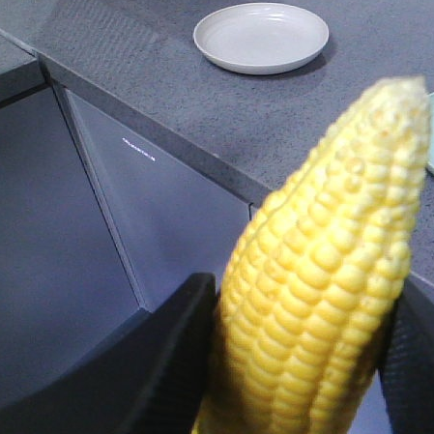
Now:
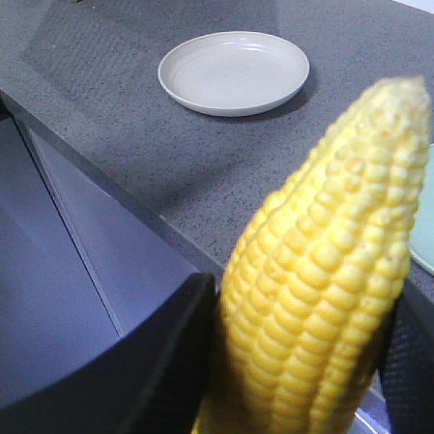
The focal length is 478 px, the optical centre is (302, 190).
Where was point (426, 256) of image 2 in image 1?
out of view
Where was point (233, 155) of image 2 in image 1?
[269, 105]
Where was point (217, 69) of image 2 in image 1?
[243, 36]
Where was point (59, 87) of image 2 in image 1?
[101, 54]
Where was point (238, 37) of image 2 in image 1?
[260, 8]
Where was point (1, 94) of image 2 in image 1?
[46, 62]
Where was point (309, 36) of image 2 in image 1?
[322, 8]
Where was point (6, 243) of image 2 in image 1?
[45, 205]
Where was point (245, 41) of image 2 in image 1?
[267, 11]
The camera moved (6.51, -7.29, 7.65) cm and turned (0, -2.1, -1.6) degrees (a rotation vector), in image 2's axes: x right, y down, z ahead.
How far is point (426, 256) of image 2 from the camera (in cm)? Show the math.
In image 1: out of view, so can't triangulate
Depth ≈ 44.7 cm
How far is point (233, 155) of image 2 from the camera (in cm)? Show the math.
In image 1: (269, 105)
Lens distortion: small
Without the rotation = (269, 105) rotated by (0, 2.1, 1.6) degrees = (289, 105)
Shift in x = 289 - 233 = 56 px
Pixels from centre = 289 - 302 = -13 px
Depth = (focal length · move right - pixels from centre · move ahead) / shift = (478 · 6.51 - (-13) · 7.65) / 56 = (3111.78 - (-99.45)) / 56 = 3211.23 / 56 = 57.3 cm
